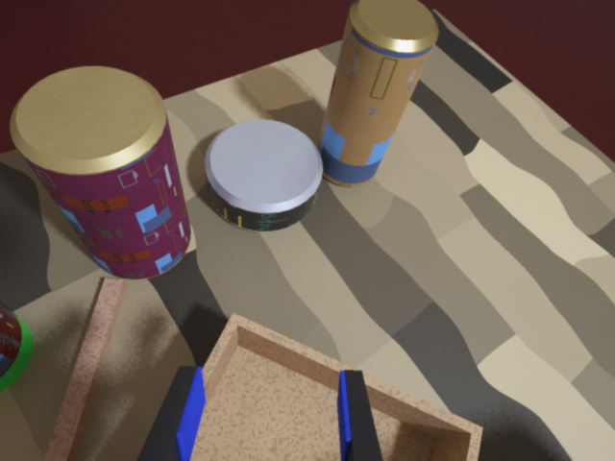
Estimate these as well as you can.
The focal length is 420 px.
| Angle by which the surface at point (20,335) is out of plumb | 1° |
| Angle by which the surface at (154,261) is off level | 90° |
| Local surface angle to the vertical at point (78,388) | 90° |
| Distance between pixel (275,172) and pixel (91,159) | 137 mm |
